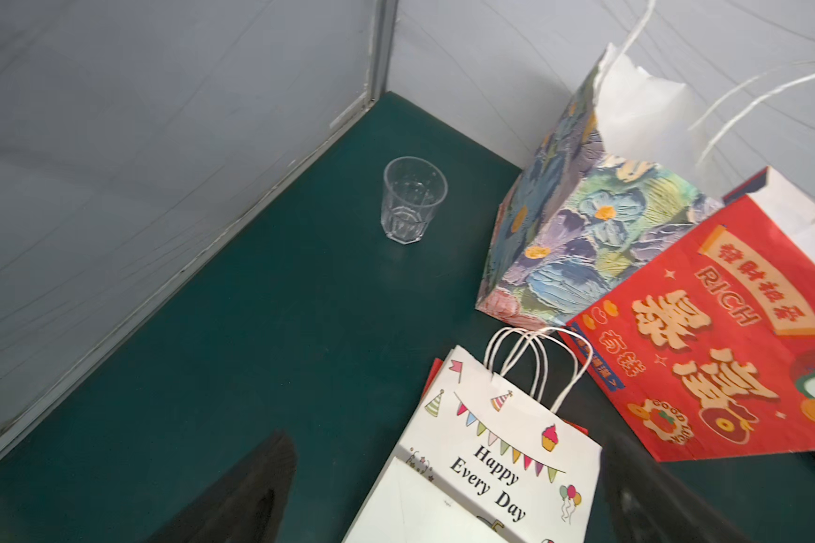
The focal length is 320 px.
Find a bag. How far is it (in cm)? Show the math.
Location: (493, 448)
Endpoints: (439, 371), (595, 487)
Apparent size = sqrt((595 - 439)**2 + (487 - 371)**2) = 194 px
Actual size ~ 20.5 cm
Distance = focal length * actual size / apparent size = 320 * 20.5 / 194 = 33.8 cm
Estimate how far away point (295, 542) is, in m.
0.272
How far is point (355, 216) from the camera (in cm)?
46.1
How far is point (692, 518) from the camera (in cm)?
6.3
